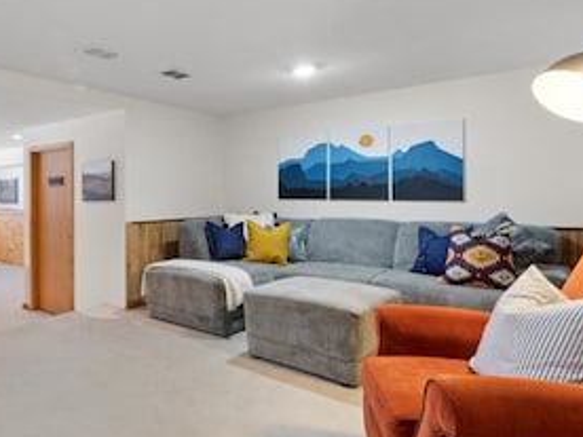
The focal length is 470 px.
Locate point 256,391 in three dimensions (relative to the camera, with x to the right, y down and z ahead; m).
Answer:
(-0.25, 1.02, 2.93)

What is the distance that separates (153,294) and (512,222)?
2.99 metres

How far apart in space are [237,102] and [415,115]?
1673 millimetres

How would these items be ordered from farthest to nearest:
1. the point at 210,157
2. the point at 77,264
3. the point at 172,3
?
the point at 210,157, the point at 77,264, the point at 172,3

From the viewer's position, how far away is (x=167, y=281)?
163 inches

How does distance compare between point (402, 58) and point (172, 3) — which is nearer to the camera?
point (172, 3)

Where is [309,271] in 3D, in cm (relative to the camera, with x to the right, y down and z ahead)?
(7, 46, 452)

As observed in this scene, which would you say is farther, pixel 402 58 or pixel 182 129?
pixel 182 129

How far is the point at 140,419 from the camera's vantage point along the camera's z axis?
2.40m

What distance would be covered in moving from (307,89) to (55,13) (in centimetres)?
276

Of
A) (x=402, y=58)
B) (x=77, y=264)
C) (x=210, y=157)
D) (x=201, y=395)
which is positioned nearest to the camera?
(x=201, y=395)

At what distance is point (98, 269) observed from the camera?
4546 mm

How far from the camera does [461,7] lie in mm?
2925

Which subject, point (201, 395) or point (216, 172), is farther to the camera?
point (216, 172)

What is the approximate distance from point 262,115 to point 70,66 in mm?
2732

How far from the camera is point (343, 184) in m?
5.28

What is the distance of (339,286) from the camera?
373cm

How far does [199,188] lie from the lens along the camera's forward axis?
18.0 ft

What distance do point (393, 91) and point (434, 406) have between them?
13.0 feet

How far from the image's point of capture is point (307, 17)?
2.81 metres

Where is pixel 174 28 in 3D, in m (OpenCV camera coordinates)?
(-0.72, -1.15, 2.73)

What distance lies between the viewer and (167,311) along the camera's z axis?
4205mm

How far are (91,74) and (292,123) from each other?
2506mm
